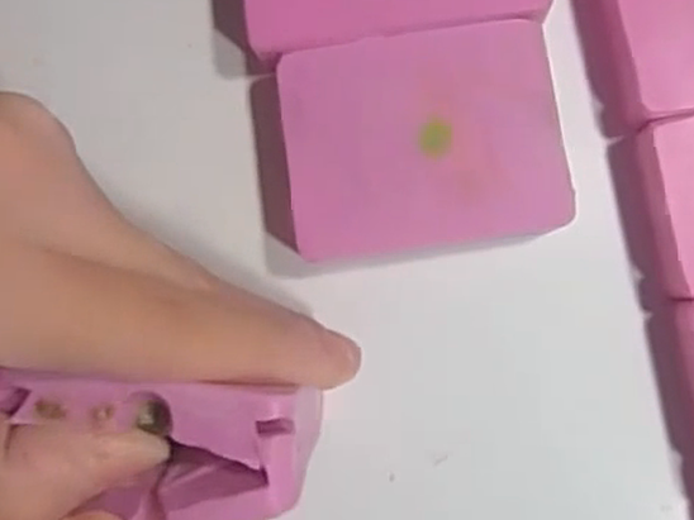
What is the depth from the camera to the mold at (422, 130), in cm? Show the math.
Edges: (283, 167), (561, 128)
True size parallel to the image plane ≈ 7.2 cm
Size in pixels = √((561 − 283)² + (167 − 128)²) = 281 px
Focal length ≈ 850 px
Depth = focal length × true size / size in pixels = 850 × 7.2 / 281 = 21.8 cm
